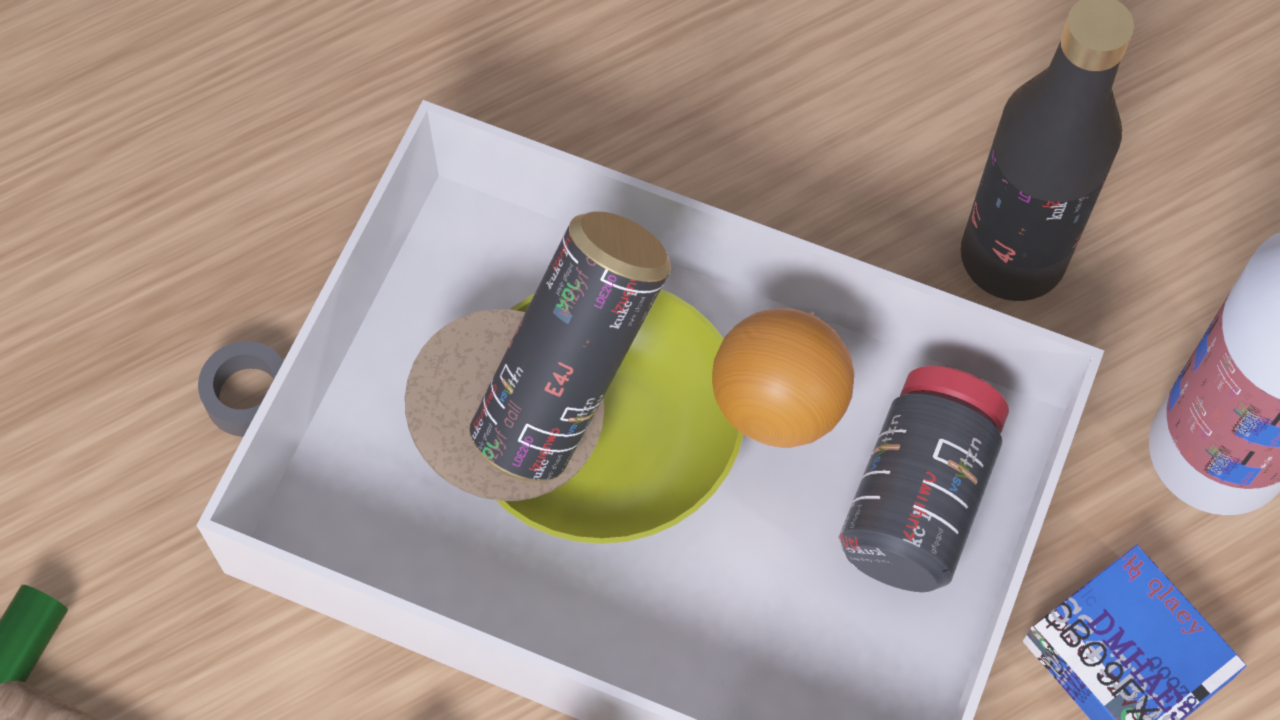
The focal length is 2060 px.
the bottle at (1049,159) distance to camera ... 1002 mm
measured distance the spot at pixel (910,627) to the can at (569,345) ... 239 mm
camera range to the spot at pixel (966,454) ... 1035 mm
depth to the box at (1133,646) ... 1026 mm
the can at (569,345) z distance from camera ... 977 mm
